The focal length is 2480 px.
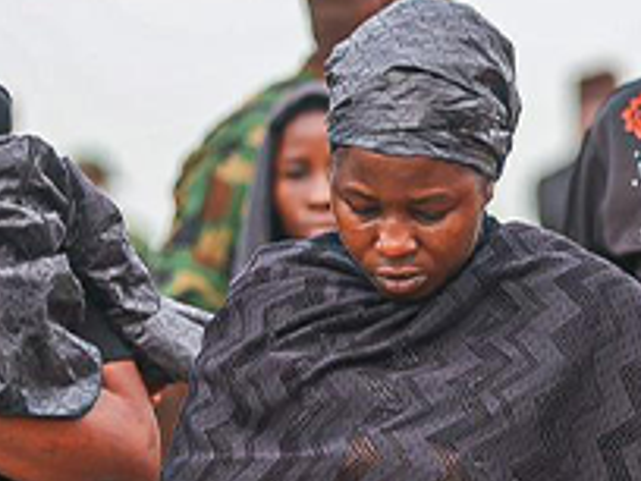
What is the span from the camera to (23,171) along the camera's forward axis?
3.79 meters

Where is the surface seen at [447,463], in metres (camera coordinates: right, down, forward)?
(0.17, 0.30, 3.37)

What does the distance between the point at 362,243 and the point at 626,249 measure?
1653mm

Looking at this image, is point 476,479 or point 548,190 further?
point 548,190

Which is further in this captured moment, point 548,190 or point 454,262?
point 548,190

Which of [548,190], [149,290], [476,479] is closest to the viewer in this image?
[476,479]

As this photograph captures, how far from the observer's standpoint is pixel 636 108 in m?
5.18

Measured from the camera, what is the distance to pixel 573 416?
3.43m

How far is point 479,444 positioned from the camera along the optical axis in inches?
133

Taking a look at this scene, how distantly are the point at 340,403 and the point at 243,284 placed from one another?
0.99 feet

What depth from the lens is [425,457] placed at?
11.1ft

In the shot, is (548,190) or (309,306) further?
(548,190)

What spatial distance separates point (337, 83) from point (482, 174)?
24 centimetres

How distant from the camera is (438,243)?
11.3 ft

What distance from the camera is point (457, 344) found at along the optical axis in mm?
3479

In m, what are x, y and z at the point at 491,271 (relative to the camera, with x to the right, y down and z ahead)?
(0.24, 0.04, 3.53)

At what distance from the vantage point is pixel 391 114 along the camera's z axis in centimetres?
337

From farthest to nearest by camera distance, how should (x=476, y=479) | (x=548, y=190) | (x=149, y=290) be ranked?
(x=548, y=190) → (x=149, y=290) → (x=476, y=479)

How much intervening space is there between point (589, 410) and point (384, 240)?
0.37 m

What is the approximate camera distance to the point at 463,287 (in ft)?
11.5

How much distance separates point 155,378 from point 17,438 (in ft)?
1.28

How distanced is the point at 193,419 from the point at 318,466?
0.25m

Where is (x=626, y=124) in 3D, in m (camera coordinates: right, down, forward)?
(0.64, -0.24, 5.17)
